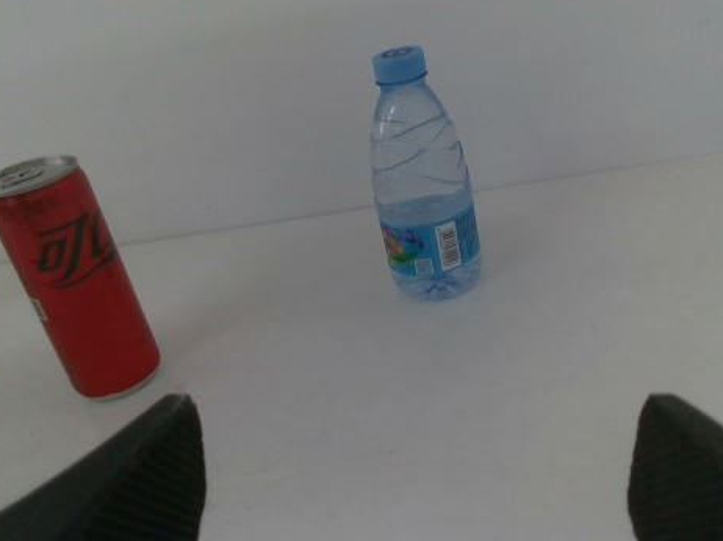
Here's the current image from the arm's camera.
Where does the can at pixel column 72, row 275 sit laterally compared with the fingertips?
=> 18.4cm to the left
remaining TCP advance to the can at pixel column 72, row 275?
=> ~28.0cm
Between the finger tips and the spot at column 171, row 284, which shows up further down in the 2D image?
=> the finger tips
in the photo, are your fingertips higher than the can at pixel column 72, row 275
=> no
